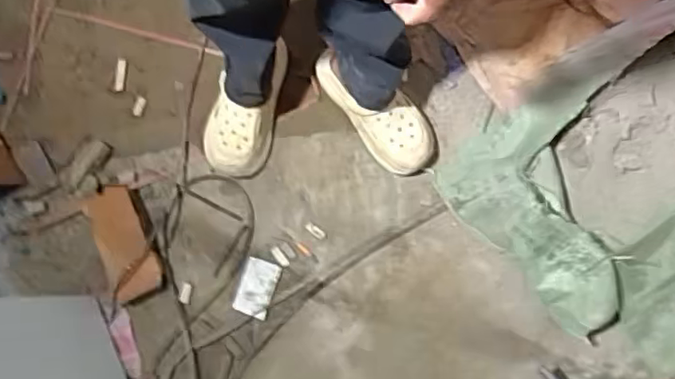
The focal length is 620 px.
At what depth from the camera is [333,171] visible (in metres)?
1.139

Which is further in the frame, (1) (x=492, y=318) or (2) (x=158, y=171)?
(2) (x=158, y=171)

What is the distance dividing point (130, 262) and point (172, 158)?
0.207 m

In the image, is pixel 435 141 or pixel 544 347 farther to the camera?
pixel 435 141

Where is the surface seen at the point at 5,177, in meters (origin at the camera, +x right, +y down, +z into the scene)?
(-0.590, -0.021, 1.106)

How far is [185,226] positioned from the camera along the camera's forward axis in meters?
1.125

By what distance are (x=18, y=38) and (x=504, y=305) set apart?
103.1cm

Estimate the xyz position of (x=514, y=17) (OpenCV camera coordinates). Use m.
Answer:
(0.351, -0.342, 1.217)

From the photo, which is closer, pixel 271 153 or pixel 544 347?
pixel 544 347

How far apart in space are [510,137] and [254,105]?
1.493ft

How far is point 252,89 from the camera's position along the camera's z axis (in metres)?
1.051

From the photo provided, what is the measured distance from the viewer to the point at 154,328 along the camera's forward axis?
1.071 m

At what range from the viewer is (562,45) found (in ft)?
3.855

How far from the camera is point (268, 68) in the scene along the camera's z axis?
103.9 centimetres

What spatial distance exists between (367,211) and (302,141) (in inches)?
7.18

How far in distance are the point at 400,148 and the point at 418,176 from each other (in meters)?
0.071

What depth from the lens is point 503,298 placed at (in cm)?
103.9

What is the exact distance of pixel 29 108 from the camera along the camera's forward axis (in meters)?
1.171

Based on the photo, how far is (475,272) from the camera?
105.6cm

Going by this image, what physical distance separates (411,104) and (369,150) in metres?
0.112

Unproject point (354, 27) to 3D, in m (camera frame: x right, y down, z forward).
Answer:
(0.026, -0.245, 0.934)
